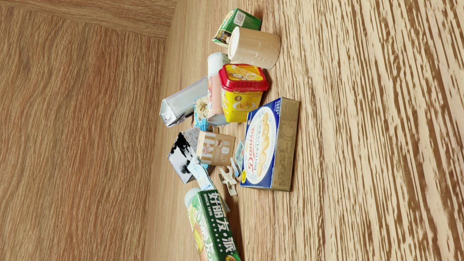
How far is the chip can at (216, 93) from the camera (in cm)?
107.9
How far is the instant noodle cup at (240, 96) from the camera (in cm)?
93.9
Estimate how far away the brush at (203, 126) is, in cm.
120.5
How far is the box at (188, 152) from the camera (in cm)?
130.5
